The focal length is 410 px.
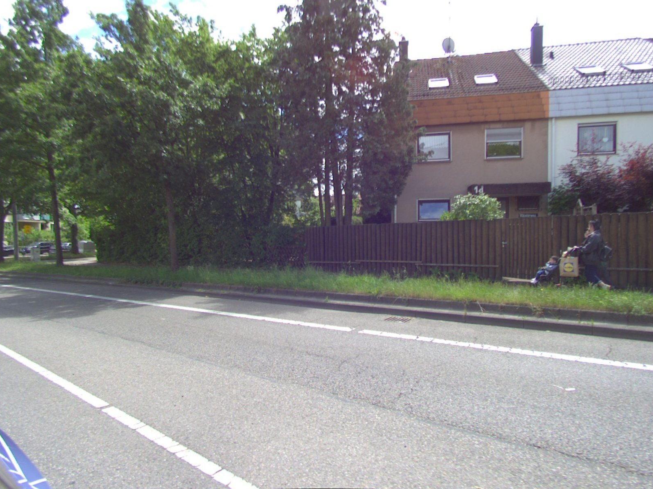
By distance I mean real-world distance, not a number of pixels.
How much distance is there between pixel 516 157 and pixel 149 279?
14.7 metres

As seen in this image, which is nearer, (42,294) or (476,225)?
(476,225)

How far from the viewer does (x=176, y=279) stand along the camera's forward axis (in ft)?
45.6

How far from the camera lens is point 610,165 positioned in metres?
15.5

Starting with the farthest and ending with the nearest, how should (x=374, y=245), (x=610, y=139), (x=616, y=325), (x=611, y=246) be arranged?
1. (x=610, y=139)
2. (x=374, y=245)
3. (x=611, y=246)
4. (x=616, y=325)

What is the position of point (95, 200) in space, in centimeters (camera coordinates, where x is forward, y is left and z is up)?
(2445, 1385, 258)

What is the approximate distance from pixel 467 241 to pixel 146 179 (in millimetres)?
11087

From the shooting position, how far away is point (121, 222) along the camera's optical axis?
90.0 ft

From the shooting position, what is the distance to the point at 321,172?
13.6 meters

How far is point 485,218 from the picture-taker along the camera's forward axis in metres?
11.5

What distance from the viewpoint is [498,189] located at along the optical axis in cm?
1512

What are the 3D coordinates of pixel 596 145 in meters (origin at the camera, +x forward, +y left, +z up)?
(15.92, -10.57, 3.78)

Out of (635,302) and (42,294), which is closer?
(635,302)

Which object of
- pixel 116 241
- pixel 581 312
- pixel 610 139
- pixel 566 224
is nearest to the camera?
pixel 581 312

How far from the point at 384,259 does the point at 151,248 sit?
16.5 metres

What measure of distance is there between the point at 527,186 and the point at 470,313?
9253mm

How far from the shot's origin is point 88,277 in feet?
57.2

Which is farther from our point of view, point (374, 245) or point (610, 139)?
point (610, 139)

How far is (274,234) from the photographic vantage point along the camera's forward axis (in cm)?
1645

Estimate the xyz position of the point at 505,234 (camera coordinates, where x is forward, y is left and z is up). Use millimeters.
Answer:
(10960, -4808, 269)

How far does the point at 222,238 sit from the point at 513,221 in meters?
12.3

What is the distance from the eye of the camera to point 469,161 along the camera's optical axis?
54.1 feet

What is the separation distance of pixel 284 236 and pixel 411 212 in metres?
5.38
